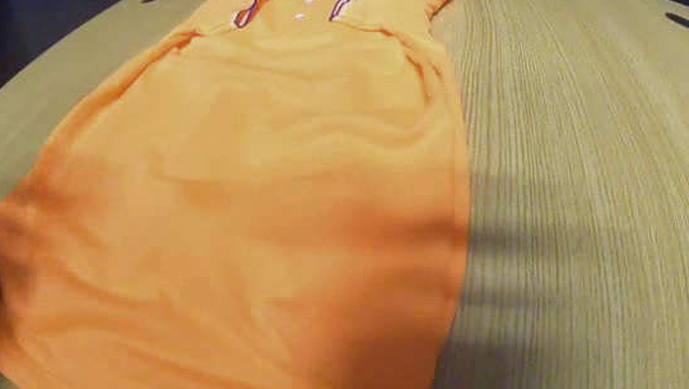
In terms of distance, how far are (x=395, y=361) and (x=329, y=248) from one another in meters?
0.062

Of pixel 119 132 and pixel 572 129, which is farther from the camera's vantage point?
pixel 119 132

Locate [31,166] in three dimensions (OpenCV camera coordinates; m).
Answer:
(-0.258, -0.035, 0.263)

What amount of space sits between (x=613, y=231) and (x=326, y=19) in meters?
0.317

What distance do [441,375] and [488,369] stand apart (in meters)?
0.018

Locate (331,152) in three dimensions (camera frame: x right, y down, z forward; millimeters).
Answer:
(-7, -25, 212)

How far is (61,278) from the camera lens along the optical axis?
0.573 feet

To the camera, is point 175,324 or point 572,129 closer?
point 175,324

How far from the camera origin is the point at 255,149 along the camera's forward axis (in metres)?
0.222

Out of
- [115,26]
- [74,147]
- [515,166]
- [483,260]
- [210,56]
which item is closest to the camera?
[483,260]

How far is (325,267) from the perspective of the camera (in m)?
0.166

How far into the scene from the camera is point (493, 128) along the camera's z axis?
0.224 m

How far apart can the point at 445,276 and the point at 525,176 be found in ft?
0.263

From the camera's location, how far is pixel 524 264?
15.9 cm

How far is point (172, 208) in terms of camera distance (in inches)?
7.84

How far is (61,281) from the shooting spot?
0.173 m

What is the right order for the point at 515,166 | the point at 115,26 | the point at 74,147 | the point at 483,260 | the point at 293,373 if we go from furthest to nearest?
1. the point at 115,26
2. the point at 74,147
3. the point at 515,166
4. the point at 483,260
5. the point at 293,373

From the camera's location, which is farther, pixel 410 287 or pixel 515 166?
pixel 515 166

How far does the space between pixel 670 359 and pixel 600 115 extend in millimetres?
179

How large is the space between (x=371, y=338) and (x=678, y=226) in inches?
6.69

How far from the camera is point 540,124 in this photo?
0.735 ft

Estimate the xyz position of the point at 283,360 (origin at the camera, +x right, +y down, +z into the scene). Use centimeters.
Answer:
(-2.4, 7.0, 14.1)

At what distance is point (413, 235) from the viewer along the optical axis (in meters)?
0.172
